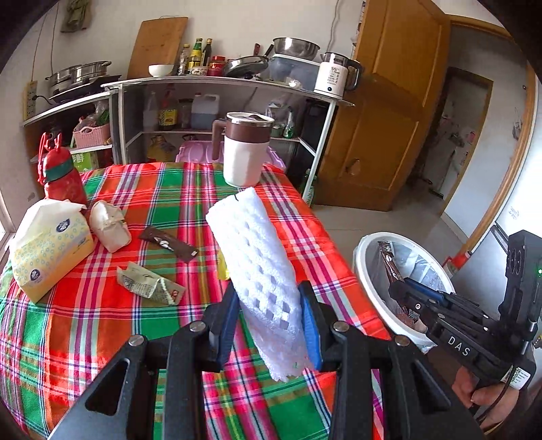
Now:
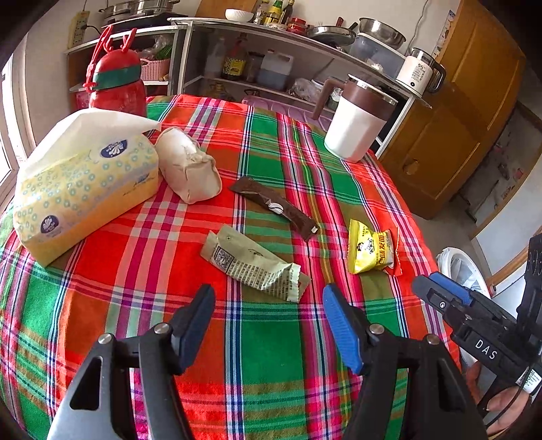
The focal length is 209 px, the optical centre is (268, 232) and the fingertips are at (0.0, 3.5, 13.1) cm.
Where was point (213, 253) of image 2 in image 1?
[122, 280]
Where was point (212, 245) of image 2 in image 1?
[121, 275]
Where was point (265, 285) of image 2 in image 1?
[150, 294]
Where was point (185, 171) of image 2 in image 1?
[103, 232]
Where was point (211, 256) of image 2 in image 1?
[122, 282]
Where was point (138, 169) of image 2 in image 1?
[78, 236]
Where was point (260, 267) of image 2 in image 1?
[148, 284]
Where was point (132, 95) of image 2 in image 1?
[71, 181]
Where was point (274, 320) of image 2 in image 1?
[161, 317]
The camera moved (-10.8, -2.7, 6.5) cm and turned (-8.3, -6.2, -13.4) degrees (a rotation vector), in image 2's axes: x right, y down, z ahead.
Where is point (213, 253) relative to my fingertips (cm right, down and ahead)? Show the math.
Same point in image 1: (122, 280)
Lens distortion: too large to triangulate
Depth by eye ~ 14.2 cm
Right of the camera = (x - centre x) * depth / focal length = (213 - 268) * 14.2 / 209 = -3.7 cm
Down from the camera = (y - centre y) * depth / focal length = (253 - 232) * 14.2 / 209 = 1.4 cm
From the fingertips = (right, down, depth) - fingertips = (-3.7, 1.4, 14.2) - (0.0, 3.5, 13.1) = (-3.7, -2.1, 1.1) cm
Between the fingers? no
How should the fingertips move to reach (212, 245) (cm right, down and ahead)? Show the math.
Same point in image 1: (121, 275)
Lens distortion: too large to triangulate
Depth by eye ~ 14.1 cm
Right of the camera = (x - centre x) * depth / focal length = (212 - 268) * 14.1 / 209 = -3.8 cm
Down from the camera = (y - centre y) * depth / focal length = (245 - 232) * 14.1 / 209 = 0.9 cm
From the fingertips = (right, down, depth) - fingertips = (-3.8, 0.9, 14.1) - (0.0, 3.5, 13.1) = (-3.8, -2.6, 1.0) cm
Between the fingers? no
